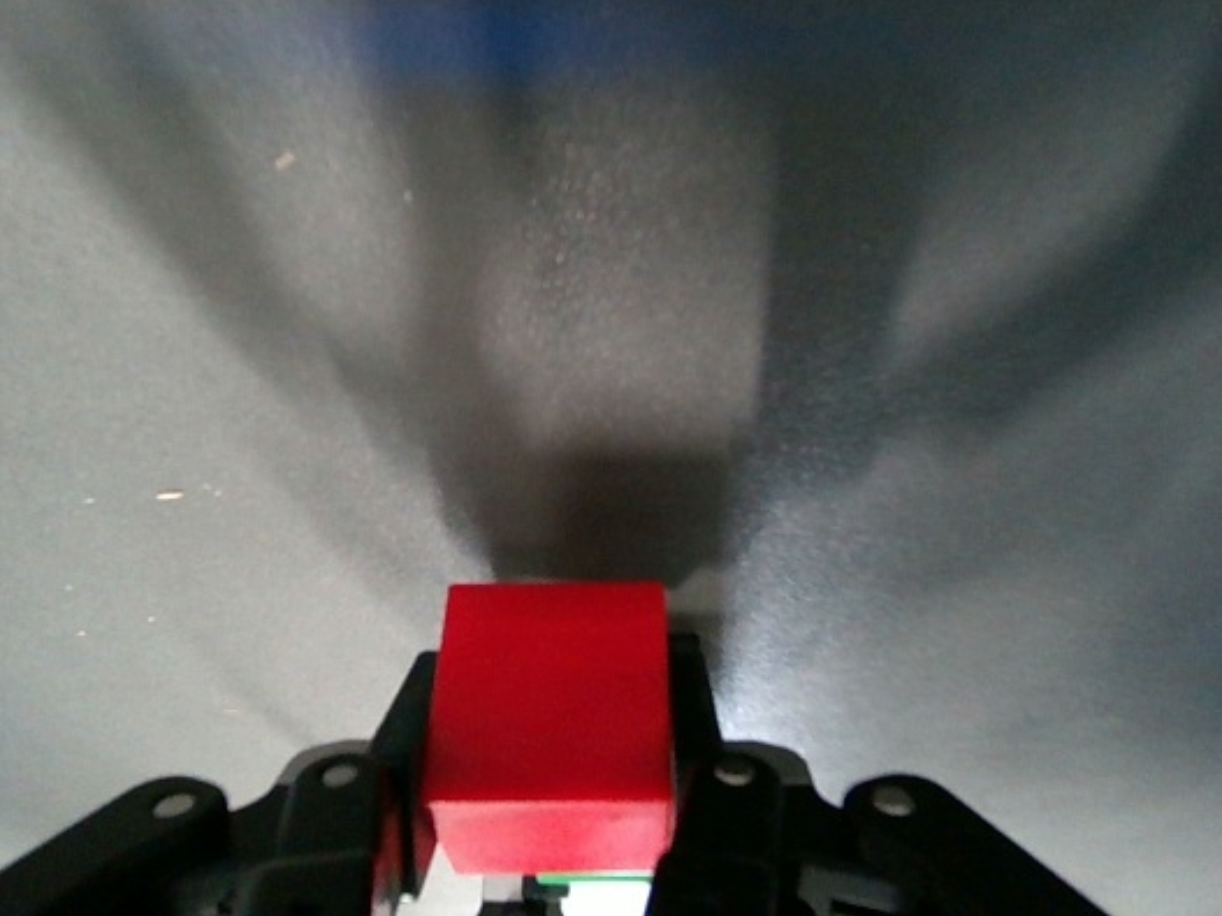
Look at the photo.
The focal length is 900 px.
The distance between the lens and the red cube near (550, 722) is 12.5 centimeters.
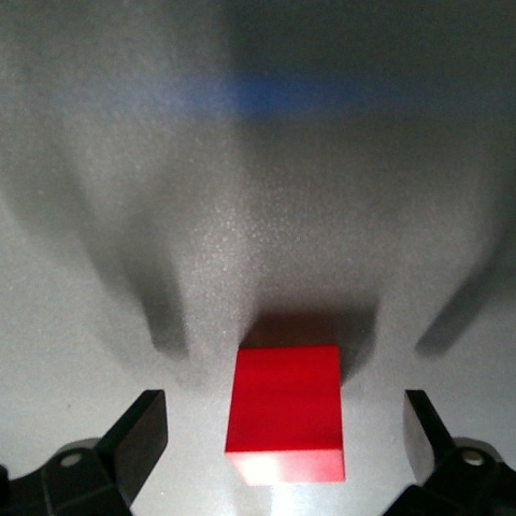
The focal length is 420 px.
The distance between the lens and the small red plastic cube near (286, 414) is 12.6 centimeters.
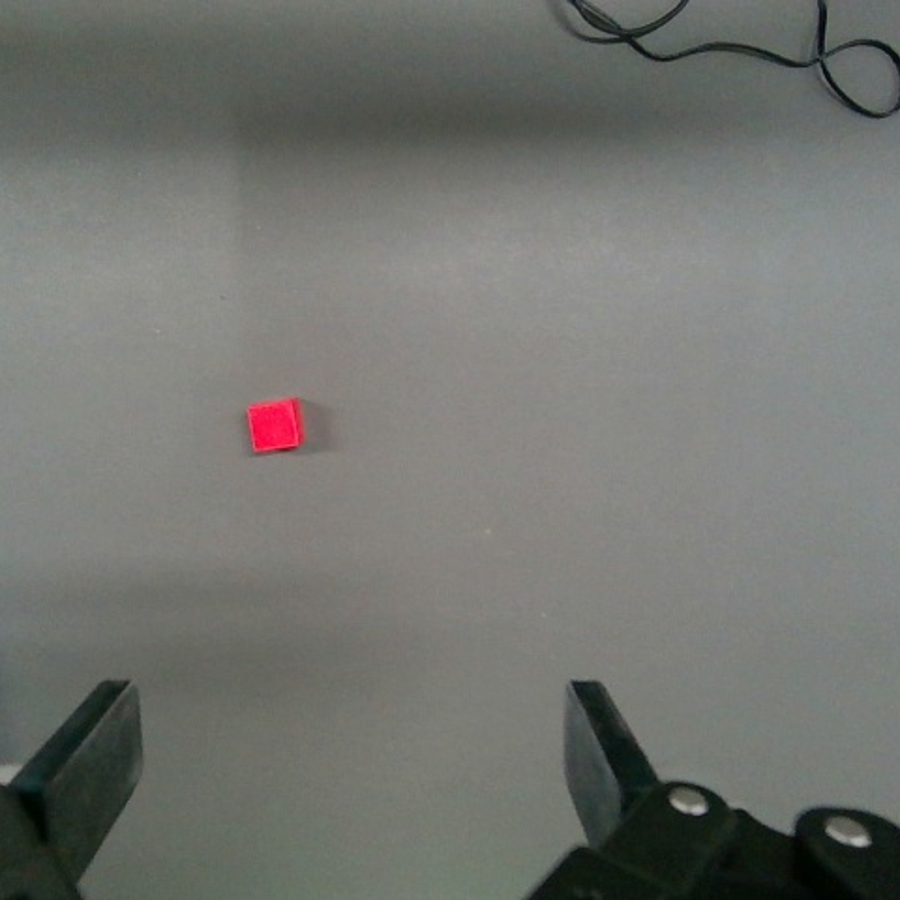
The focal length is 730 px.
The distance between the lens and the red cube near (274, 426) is 56.3 centimeters.
